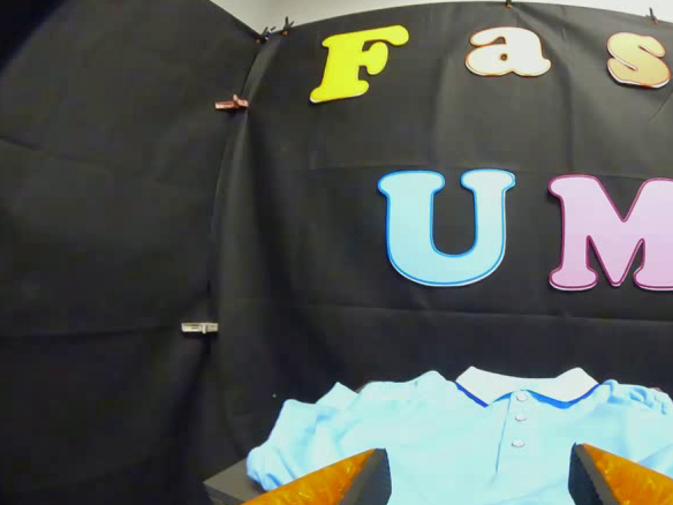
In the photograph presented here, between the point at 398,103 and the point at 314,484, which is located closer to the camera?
the point at 314,484

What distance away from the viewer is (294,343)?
1.009 m

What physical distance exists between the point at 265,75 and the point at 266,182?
0.462 m

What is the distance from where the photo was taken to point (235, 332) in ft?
3.241

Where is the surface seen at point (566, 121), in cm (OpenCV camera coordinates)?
(52.8, -39.7, 74.0)

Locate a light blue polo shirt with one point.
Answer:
(485, 459)

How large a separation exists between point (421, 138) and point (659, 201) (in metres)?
0.629

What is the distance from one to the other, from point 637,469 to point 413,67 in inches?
42.97

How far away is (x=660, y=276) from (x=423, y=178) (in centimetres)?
65.1

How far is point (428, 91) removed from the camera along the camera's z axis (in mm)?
893

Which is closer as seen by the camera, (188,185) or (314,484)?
(314,484)

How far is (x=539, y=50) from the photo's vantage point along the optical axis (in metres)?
0.776

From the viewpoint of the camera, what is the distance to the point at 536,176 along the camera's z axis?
76.8cm

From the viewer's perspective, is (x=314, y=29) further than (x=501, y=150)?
Yes

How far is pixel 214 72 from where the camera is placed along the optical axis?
0.979 meters

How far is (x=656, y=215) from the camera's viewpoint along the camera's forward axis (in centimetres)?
63.3

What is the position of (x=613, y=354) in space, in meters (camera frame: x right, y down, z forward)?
(0.638, 0.279, 0.664)

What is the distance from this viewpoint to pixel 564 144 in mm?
742
